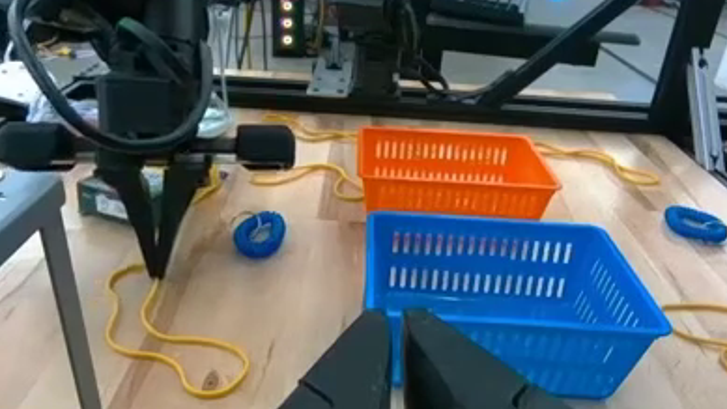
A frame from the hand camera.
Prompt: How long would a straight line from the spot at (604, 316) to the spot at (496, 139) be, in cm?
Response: ~24.0 cm

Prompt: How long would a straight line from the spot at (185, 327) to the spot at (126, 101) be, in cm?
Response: ~13.8 cm

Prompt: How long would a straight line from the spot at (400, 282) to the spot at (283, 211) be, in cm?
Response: ~14.8 cm

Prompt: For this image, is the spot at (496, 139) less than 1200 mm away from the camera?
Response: yes

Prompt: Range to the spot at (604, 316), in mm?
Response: ~359 mm

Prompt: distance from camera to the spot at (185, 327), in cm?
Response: ~36.1 cm

